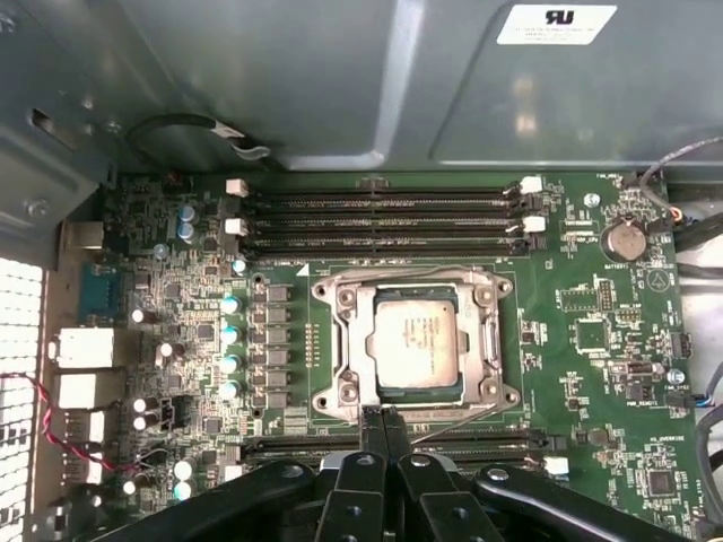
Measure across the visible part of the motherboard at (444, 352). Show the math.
True size: about 28.4 cm
Edges: (139, 350), (689, 354)
Size in the image = sqrt((689 - 139)^2 + (354 - 350)^2) = 550 px
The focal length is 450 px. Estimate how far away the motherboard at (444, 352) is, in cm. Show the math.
Depth = focal length * true size / size in the image = 450 * 28.4 / 550 = 23.2 cm
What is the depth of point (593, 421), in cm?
22.8
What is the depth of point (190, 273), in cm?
23.2
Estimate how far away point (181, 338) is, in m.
0.227
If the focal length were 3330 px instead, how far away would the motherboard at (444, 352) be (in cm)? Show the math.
Depth = focal length * true size / size in the image = 3330 * 28.4 / 550 = 171.9 cm
